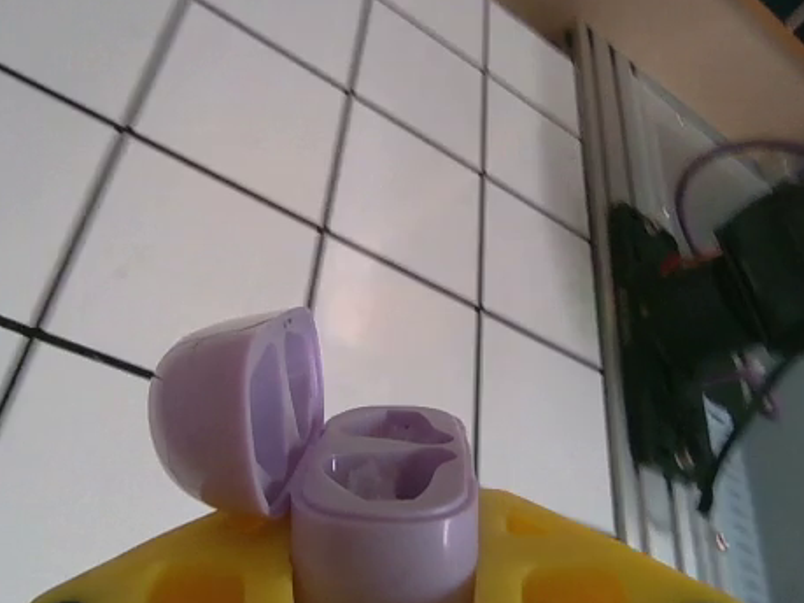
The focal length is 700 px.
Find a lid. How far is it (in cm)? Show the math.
Pixel: (233, 404)
Edge pixels: (236, 321), (236, 510)
Span in the image = 510 - 321 = 189 px
True span ~ 2.1 cm
Distance = focal length * true span / span in the image = 700 * 2.1 / 189 = 7.8 cm
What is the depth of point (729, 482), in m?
0.450
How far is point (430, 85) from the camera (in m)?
0.443
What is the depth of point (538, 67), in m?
0.542
